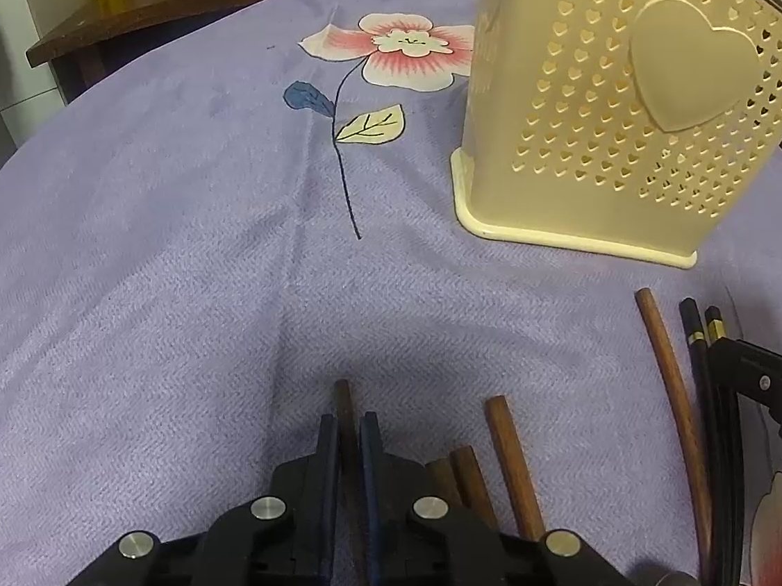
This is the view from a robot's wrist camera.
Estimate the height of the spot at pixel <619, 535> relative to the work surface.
0.0 cm

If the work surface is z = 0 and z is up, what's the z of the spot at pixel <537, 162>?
3.9 cm

